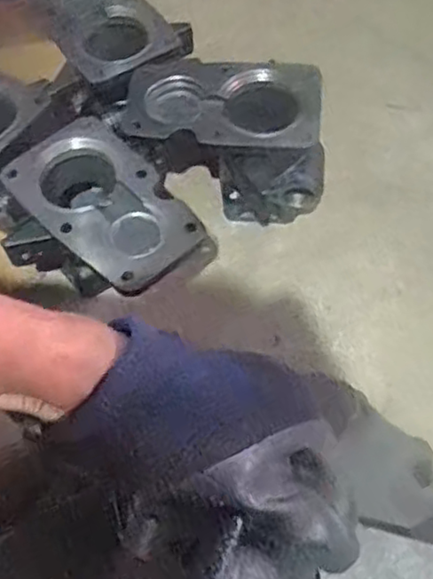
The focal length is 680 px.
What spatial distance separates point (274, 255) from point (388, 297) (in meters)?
0.121

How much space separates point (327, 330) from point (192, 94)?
26.8 cm

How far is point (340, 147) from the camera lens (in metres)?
0.767

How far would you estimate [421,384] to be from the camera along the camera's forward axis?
2.117ft

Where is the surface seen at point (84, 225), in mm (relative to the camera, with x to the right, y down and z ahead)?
(-114, -56, 579)

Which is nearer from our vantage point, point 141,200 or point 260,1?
point 141,200

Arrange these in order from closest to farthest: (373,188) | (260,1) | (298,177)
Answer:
(298,177)
(373,188)
(260,1)

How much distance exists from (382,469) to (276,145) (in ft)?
1.020

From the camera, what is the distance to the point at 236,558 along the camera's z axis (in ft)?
0.999

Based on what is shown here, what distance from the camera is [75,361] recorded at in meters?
0.266

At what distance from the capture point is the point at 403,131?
2.585 feet

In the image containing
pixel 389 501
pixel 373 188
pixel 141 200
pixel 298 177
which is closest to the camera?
pixel 389 501

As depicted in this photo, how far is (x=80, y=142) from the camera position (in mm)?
635

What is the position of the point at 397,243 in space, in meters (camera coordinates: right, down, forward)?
(0.188, -0.048, 0.709)

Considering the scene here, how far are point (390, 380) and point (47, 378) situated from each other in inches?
17.60

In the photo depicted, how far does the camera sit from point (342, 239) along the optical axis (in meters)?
0.709

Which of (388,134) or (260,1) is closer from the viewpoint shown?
(388,134)

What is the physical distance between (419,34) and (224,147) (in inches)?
15.31

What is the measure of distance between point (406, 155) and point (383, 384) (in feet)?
0.905

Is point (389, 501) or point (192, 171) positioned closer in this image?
point (389, 501)

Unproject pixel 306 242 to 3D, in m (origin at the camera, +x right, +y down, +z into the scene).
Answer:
(0.093, -0.049, 0.706)

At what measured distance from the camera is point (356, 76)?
2.720 ft

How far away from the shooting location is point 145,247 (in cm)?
58.3
